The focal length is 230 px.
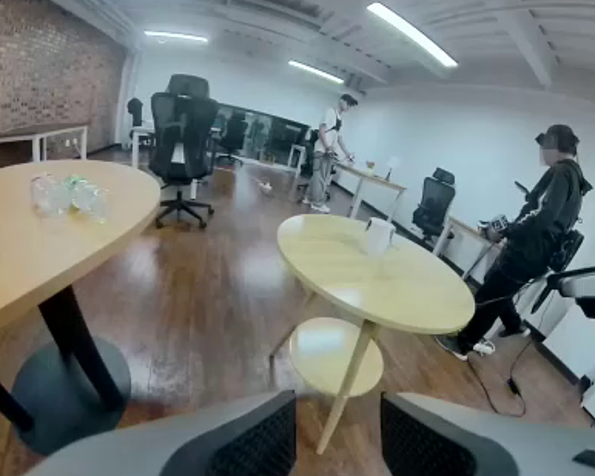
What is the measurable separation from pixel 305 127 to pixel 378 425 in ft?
20.350

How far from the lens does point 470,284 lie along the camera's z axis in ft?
8.025

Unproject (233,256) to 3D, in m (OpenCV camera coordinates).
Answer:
(-0.503, 0.138, 1.837)

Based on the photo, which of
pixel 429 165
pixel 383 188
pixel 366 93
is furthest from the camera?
pixel 366 93

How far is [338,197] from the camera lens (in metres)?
4.947

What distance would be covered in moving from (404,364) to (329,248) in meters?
1.028

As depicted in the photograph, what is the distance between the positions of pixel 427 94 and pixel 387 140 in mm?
1170

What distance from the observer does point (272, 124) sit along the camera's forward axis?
5.647m

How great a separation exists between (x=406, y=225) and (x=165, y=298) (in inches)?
143.72

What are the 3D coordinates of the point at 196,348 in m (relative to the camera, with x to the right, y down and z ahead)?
(-0.494, 0.505, 1.010)

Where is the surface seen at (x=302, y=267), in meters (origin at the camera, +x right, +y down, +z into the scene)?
(0.010, 0.059, 0.471)

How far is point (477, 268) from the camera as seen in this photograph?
240.4cm

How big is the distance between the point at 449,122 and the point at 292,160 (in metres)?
4.053

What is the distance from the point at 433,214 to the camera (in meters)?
2.832

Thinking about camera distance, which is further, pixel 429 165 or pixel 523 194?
pixel 429 165

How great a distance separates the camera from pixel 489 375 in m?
1.070

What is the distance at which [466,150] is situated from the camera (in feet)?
8.695

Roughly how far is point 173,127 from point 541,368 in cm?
370.0

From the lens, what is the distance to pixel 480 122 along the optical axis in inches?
95.53

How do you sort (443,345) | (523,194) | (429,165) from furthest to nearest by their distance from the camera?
(429,165) → (523,194) → (443,345)

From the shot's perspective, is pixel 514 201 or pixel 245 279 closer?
pixel 245 279

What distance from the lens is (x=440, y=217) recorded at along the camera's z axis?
2.832m

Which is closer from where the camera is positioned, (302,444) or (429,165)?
(302,444)
